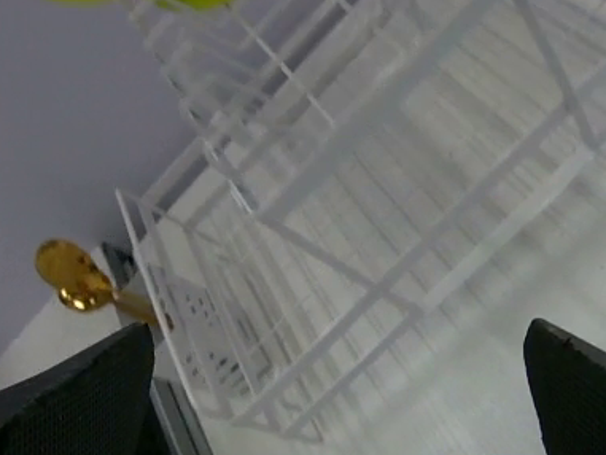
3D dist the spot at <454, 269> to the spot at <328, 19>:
0.376 m
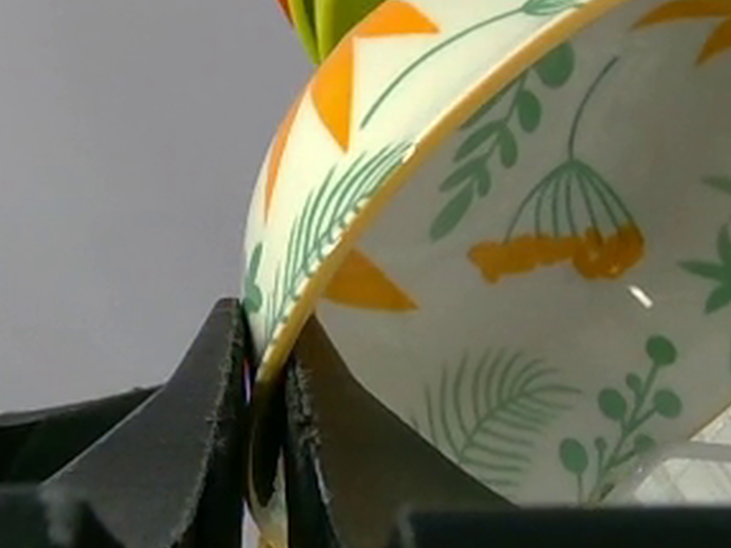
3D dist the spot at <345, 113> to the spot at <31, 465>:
0.290 m
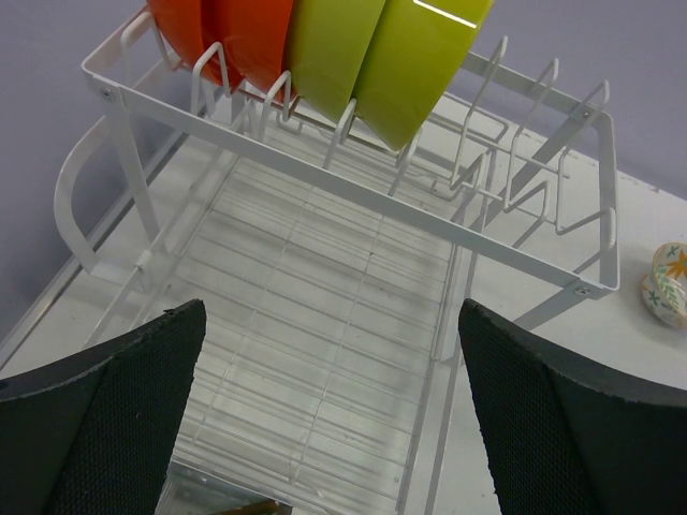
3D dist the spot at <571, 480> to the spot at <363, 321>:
0.374 m
